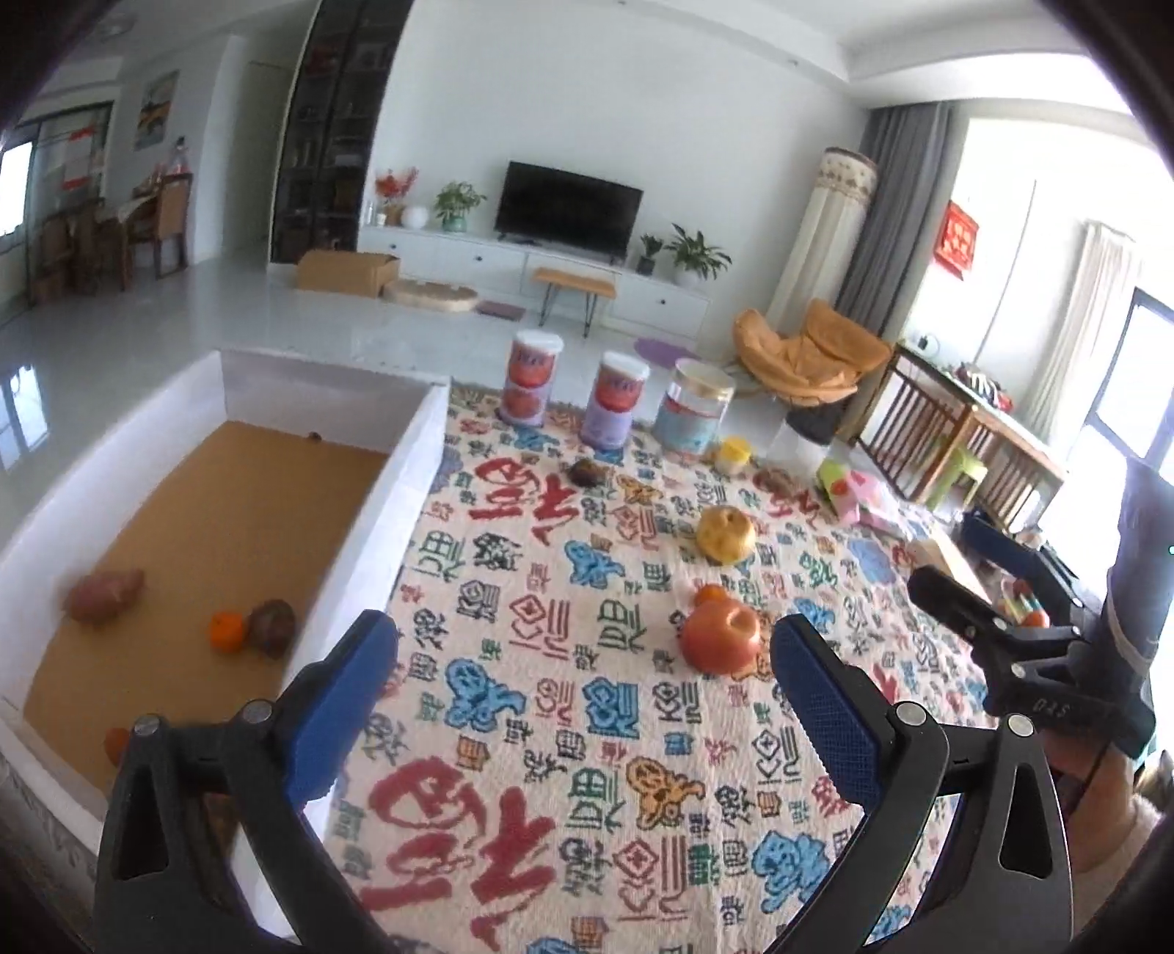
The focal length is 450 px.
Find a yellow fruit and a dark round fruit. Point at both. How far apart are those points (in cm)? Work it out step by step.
Yellow fruit: pixel (724, 533), depth: about 45.6 cm
Dark round fruit: pixel (271, 627), depth: about 25.4 cm
Offset across the image: about 37.1 cm
Depth offset = 45.6 - 25.4 = 20.2 cm
Straight-line distance = sqrt(offset across the image^2 + depth offset^2) = sqrt(37.1^2 + 20.2^2) = 42.2 cm
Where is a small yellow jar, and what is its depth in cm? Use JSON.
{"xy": [734, 453], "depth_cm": 62.3}
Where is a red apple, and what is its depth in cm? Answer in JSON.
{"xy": [720, 639], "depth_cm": 33.8}
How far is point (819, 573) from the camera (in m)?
0.512
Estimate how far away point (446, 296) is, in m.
2.440
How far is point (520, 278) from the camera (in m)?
2.627
